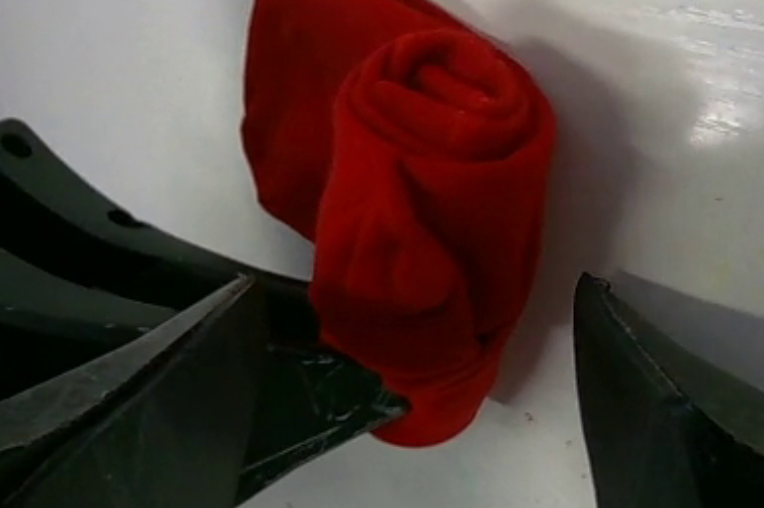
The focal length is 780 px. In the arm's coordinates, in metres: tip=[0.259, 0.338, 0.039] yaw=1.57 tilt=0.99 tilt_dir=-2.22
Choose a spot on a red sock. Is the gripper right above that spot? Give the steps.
Red sock: pixel (399, 137)
Going straight down, the gripper lands at: (525, 262)
Offset right in the image ≈ 0.001 m
Offset up in the image ≈ 0.033 m
Image right, in the arm's axes = (cos(yaw), sin(yaw)) = (cos(1.57), sin(1.57)) = (0.001, 1.000)
Image up, in the arm's axes = (-sin(yaw), cos(yaw)) = (-1.000, 0.001)
Move = offset right × image right + offset up × image up = 0.001 × (0.001, 1.000) + 0.033 × (-1.000, 0.001) = (-0.033, 0.001) m
New position = tip + move = (0.259, 0.338) + (-0.033, 0.001) = (0.226, 0.339) m
Length of the move = √((-0.033)² + 0.001²) = 0.033 m
Lined up (within 0.02 m)? 0.033 ≥ 0.02, so no
